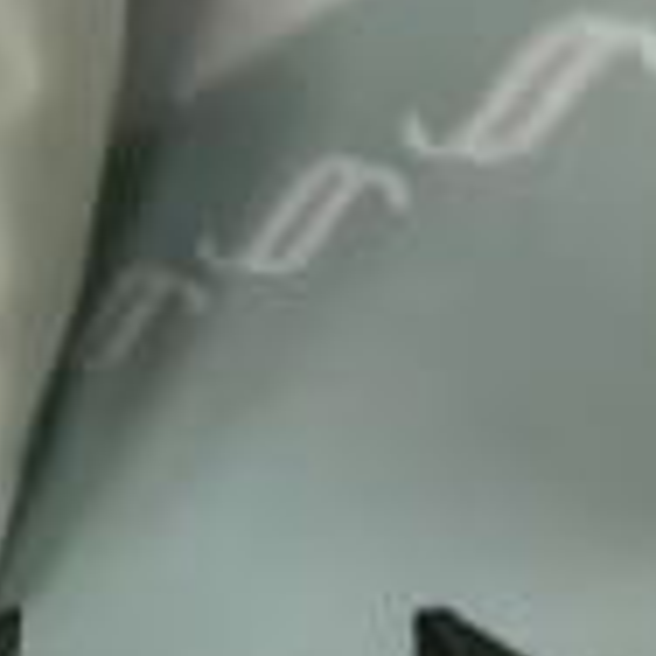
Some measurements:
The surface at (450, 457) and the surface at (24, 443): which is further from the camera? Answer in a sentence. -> It would be the surface at (24, 443).
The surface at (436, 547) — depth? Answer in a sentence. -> That's 20.3 cm.
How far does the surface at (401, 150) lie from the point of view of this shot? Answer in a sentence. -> Its depth is about 18.8 cm.
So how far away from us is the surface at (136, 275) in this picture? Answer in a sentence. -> Its depth is about 21.8 cm.
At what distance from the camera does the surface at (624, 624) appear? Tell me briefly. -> 19.0 cm or so.
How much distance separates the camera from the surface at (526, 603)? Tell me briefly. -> Looks like 19.8 cm.
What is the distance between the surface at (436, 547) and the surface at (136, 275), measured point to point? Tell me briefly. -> approx 5.5 cm
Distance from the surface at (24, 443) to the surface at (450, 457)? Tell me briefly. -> About 7.4 cm, straight-line.
